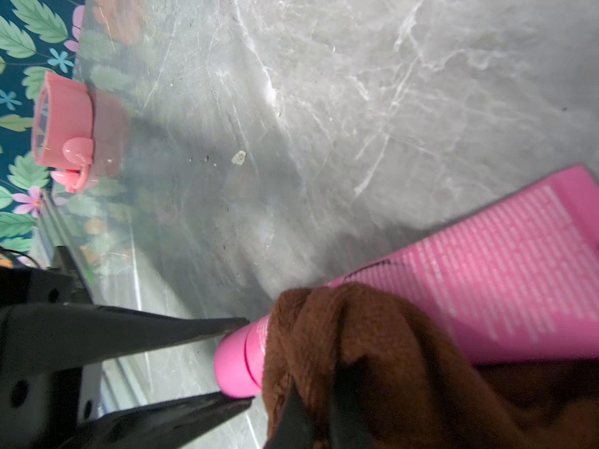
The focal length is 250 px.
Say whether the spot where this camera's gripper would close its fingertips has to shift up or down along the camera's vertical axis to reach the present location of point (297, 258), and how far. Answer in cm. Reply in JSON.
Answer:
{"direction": "up", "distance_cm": 3.3}

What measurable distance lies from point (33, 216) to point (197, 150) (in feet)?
1.958

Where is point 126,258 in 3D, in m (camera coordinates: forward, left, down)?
(0.252, 0.167, 0.030)

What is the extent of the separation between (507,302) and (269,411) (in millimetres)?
74

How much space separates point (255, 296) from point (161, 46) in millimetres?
228

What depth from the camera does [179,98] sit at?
0.205 m

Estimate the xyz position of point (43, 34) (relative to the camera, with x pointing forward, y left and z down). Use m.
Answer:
(0.462, 0.454, -0.316)

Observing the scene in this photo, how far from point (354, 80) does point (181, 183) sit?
0.146m

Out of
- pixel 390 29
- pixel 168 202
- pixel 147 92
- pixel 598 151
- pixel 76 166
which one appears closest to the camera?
pixel 598 151

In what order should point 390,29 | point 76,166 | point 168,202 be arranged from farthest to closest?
point 76,166 > point 168,202 > point 390,29

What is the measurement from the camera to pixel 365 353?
0.220 ft

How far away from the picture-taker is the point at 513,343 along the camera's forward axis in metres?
0.065

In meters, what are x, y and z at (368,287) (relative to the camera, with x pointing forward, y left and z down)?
(0.077, -0.021, 0.018)

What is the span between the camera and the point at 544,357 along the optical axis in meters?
0.064

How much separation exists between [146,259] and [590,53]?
27.8 centimetres

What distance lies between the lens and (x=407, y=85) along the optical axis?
0.096 metres

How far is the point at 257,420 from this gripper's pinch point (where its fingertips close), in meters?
0.070

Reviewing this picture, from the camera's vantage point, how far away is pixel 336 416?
2.35 inches

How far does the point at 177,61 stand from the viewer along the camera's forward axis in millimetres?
209

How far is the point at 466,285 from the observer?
0.235 feet

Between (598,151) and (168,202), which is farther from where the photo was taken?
(168,202)

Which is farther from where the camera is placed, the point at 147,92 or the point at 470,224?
the point at 147,92

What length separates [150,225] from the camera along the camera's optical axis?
0.225 m

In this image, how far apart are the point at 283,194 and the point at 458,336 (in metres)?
0.094

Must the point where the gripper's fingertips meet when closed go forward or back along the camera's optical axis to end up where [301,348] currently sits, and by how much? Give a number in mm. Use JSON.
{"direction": "back", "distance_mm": 27}

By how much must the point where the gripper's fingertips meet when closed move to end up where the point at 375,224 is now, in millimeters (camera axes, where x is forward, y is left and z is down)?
(6, -27, -49)

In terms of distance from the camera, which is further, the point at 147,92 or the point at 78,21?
the point at 78,21
